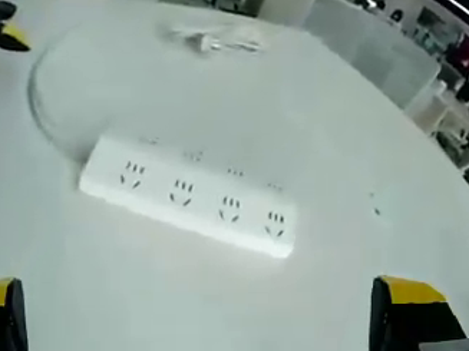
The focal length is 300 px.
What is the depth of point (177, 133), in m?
0.357
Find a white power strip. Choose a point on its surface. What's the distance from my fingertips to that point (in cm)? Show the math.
Where the fingertips would meet: pixel (224, 276), depth: about 12.8 cm
White power strip: pixel (162, 182), depth: about 25.8 cm
Ahead = object depth - fingertip depth = 25.8 - 12.8 = 13.0 cm
Right of the fingertips: about -4.3 cm
Down from the fingertips: about -3.0 cm
Straight-line distance = sqrt(ahead^2 + right^2 + down^2) = sqrt(13.0^2 + (-4.3)^2 + (-3.0)^2) = 14.0 cm
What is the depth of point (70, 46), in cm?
43.8
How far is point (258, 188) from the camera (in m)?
0.285
